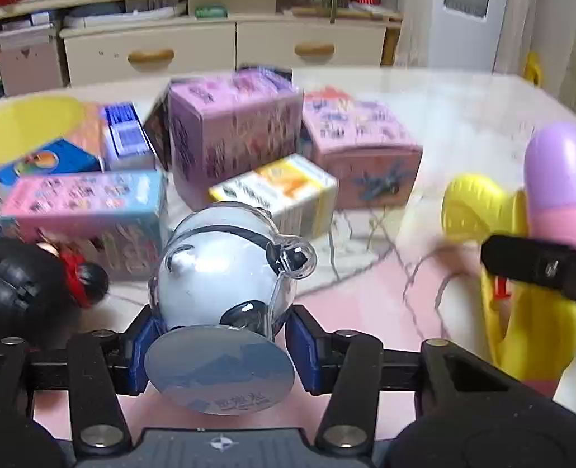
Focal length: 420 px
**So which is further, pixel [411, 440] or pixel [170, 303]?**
pixel [170, 303]

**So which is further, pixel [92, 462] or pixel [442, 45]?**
pixel [442, 45]

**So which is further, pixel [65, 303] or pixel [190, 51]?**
pixel [190, 51]

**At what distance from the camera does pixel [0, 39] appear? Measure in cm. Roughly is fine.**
93

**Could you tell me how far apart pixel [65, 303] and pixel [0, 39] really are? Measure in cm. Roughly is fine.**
123

